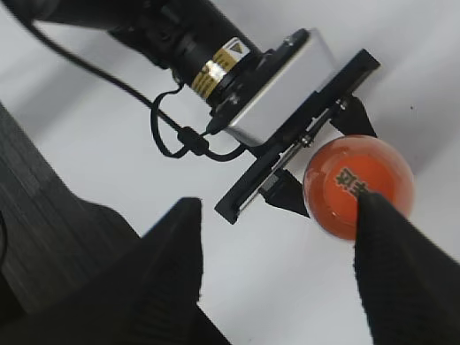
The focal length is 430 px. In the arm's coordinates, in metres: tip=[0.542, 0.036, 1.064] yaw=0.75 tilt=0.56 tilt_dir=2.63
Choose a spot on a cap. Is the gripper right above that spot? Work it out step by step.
Cap: at (356, 181)
Spot straight below the gripper: (312, 209)
Offset right in the image ≈ 0.021 m
Offset up in the image ≈ 0.013 m
Image right, in the arm's axes = (cos(yaw), sin(yaw)) = (cos(0.75), sin(0.75)) = (0.732, 0.682)
Image up, in the arm's axes = (-sin(yaw), cos(yaw)) = (-0.682, 0.732)
Move = offset right × image right + offset up × image up = 0.021 × (0.732, 0.682) + 0.013 × (-0.682, 0.732) = (0.007, 0.024) m
New position = tip + move = (0.542, 0.036) + (0.007, 0.024) = (0.549, 0.060) m
Length of the move = √(0.007² + 0.024²) = 0.025 m
Lined up (within 0.02 m)? 0.025 ≥ 0.02, so no
